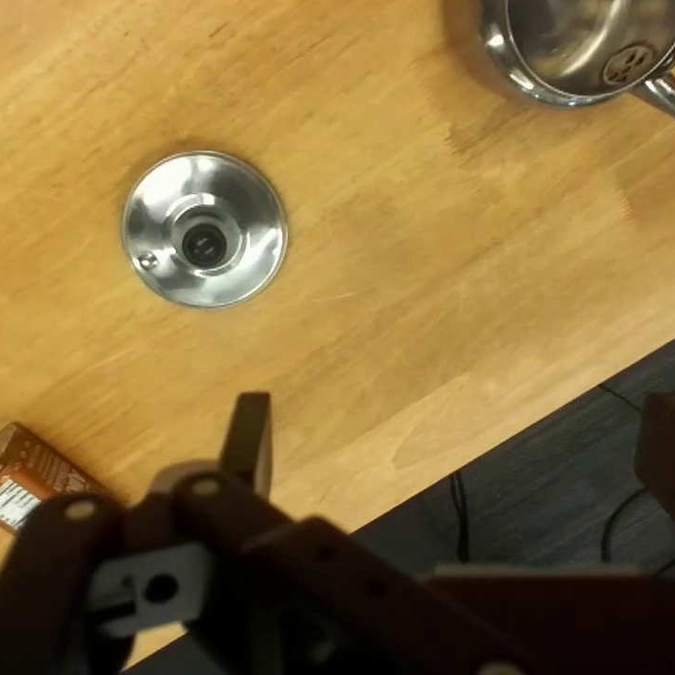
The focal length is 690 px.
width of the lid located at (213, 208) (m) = 0.10
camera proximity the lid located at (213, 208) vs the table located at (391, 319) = lid
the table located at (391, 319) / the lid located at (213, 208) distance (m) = 0.14
